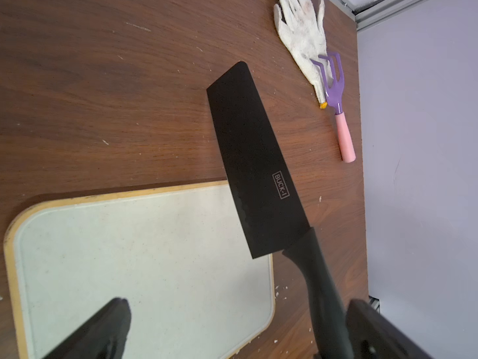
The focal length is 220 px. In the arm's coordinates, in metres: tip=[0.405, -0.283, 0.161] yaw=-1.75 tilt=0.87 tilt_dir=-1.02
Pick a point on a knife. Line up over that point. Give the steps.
Knife: at (275, 224)
Going straight down, the gripper lands at: (136, 244)
Error right in the image ≈ 0.090 m
Error up in the image ≈ 0.017 m
Image right, in the arm's axes = (cos(yaw), sin(yaw)) = (cos(-1.75), sin(-1.75)) = (-0.178, -0.984)
Image up, in the arm's axes = (-sin(yaw), cos(yaw)) = (0.984, -0.178)
Move = error right · image right + error up · image up = 0.090 · (-0.178, -0.984) + 0.017 · (0.984, -0.178) = (0.001, -0.092) m
Target = tip + move = (0.405, -0.283) + (0.001, -0.092) = (0.406, -0.375) m
Distance to move = √(0.001² + (-0.092)²) = 0.092 m
Already lined up (within 0.02 m)? 0.092 ≥ 0.02, so no
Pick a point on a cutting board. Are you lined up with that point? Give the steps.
Cutting board: at (155, 247)
Going straight down, the gripper lands at: (136, 244)
Error right in the image ≈ 0.017 m
Error up in the image ≈ -0.005 m
Image right, in the arm's axes = (cos(yaw), sin(yaw)) = (cos(-1.75), sin(-1.75)) = (-0.178, -0.984)
Image up, in the arm's axes = (-sin(yaw), cos(yaw)) = (0.984, -0.178)
Move = error right · image right + error up · image up = 0.017 · (-0.178, -0.984) + (-0.005) · (0.984, -0.178) = (-0.008, -0.016) m
Target = tip + move = (0.405, -0.283) + (-0.008, -0.016) = (0.397, -0.299) m
Distance to move = √((-0.008)² + (-0.016)²) = 0.018 m
Lined up (within 0.02 m)? 0.018 < 0.02, so yes
